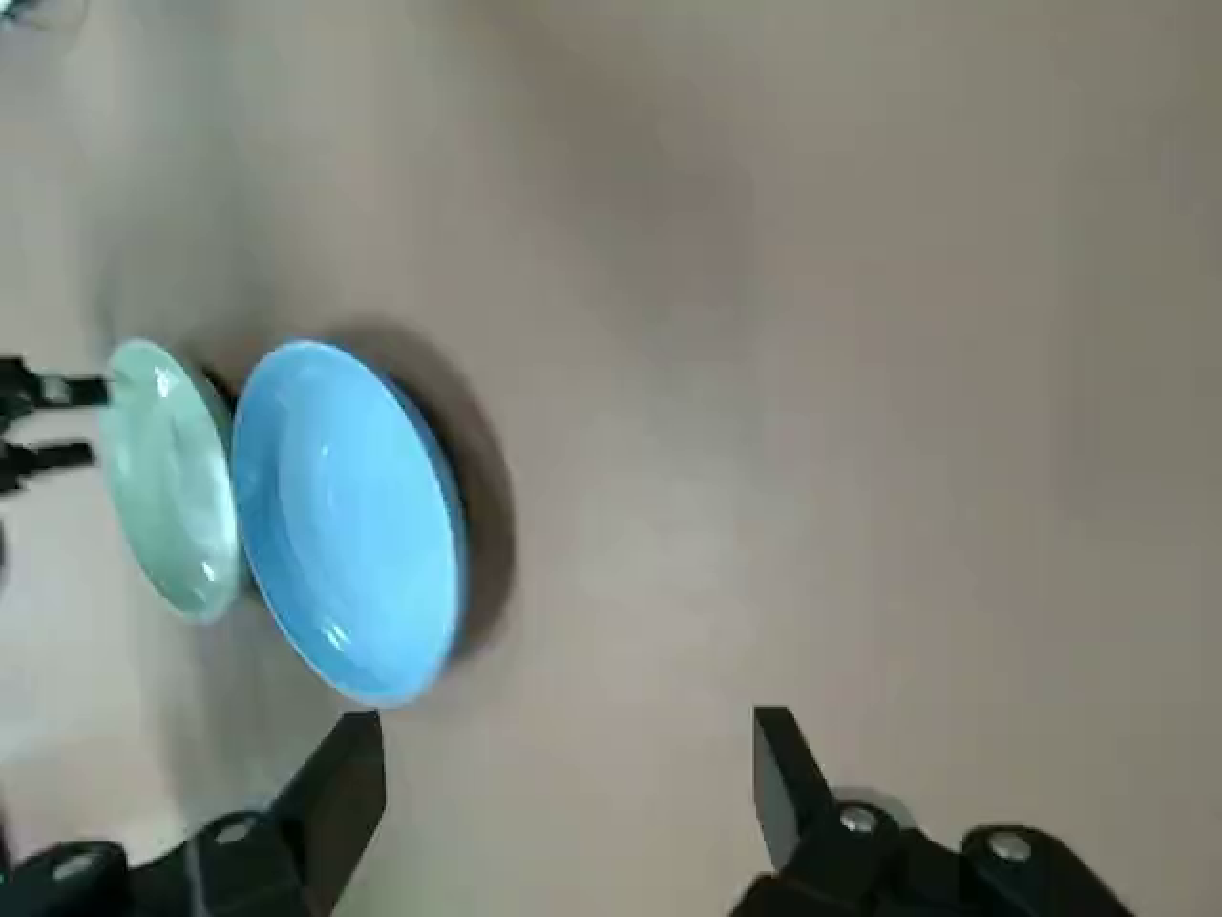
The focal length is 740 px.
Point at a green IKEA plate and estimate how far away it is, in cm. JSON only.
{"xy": [167, 421], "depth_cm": 51.4}
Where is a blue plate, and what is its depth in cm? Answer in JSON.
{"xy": [350, 511], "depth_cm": 40.7}
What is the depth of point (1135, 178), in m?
0.195
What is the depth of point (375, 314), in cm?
37.6
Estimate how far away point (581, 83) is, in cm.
28.3
